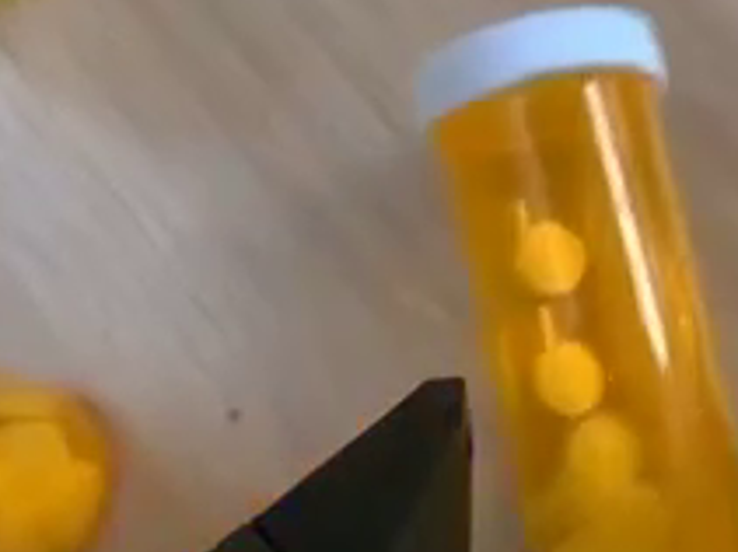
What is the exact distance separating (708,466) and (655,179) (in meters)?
0.028

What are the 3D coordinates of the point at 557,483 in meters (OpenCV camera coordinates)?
(0.018, 0.020, 0.108)

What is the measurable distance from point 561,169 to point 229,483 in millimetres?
53

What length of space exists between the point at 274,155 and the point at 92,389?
0.034 metres

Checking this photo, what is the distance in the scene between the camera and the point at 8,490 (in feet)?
0.407

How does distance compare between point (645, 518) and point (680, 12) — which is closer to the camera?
point (645, 518)

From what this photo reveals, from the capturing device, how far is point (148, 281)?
0.139 metres

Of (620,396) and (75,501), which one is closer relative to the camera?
(620,396)

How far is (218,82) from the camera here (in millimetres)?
142

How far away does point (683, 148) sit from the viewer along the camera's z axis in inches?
5.02

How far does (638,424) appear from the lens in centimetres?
10.5

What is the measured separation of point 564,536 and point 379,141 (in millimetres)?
53

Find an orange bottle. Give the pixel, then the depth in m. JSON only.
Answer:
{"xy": [589, 340], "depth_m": 0.107}

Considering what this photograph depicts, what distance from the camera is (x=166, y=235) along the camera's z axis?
140 mm

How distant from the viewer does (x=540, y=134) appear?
110mm

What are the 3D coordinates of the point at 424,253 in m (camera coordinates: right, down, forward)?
(0.007, -0.003, 0.132)

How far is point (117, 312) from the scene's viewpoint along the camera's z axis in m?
0.139

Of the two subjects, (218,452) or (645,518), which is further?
(218,452)
